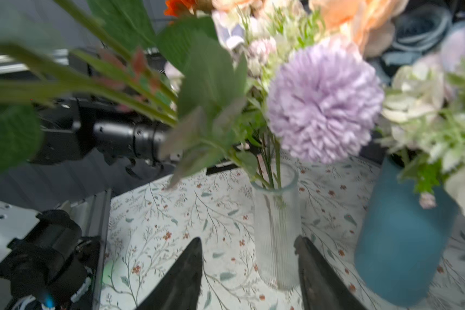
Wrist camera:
Q: If the blue vase near x=400, y=246 drifted to the left in the image, would it gain clearance from the lilac pompon near x=324, y=102?
A: No.
Q: Suppose the picture is rotated 180 degrees. Which side of the gripper would the blue vase near x=400, y=246 then be on, left or right?
A: Left.
Q: Turn the image upside down: which of the lilac pompon near x=324, y=102 or the blue vase near x=400, y=246 would now appear higher?
A: The blue vase.
Q: When adding a border on one side to centre the lilac pompon near x=324, y=102, which side is left without a border, left or right?
A: Left.
